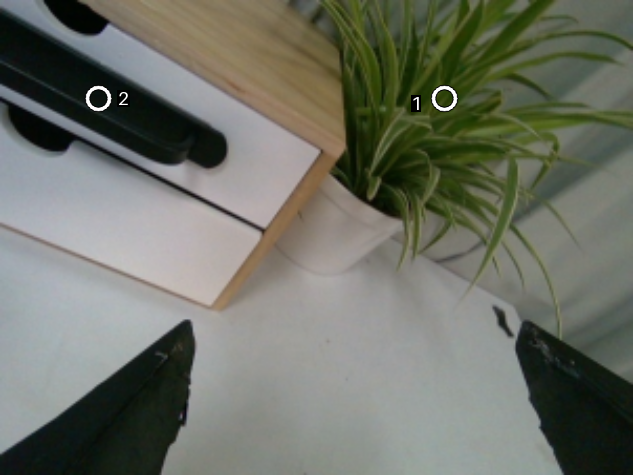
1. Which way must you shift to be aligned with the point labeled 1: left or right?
My answer: right.
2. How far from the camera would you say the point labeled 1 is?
37.5 cm.
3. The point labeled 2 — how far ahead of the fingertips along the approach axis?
Roughly 15.2 cm ahead of the tips.
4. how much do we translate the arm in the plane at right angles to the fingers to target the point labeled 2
13.0 cm to the left and 3.0 cm up, then it's aligned.
